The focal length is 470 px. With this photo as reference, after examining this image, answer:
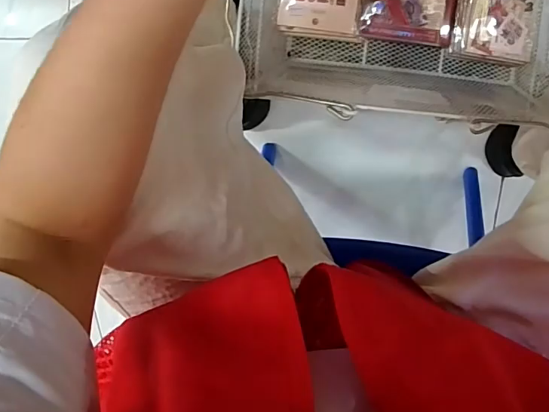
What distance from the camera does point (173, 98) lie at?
11.92 inches

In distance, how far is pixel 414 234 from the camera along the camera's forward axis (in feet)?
2.47

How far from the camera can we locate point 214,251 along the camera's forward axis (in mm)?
331

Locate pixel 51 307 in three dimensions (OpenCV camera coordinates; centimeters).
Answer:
(-10.1, 4.8, 18.7)

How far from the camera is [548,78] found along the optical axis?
0.49m

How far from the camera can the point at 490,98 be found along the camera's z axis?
53.0 centimetres

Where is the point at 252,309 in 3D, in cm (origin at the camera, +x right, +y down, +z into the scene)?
(-1.2, 5.1, 22.8)

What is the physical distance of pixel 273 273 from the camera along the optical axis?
251 millimetres

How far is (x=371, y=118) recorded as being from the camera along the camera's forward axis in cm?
70.1

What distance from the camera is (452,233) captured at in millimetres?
738

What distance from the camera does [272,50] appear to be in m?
0.55
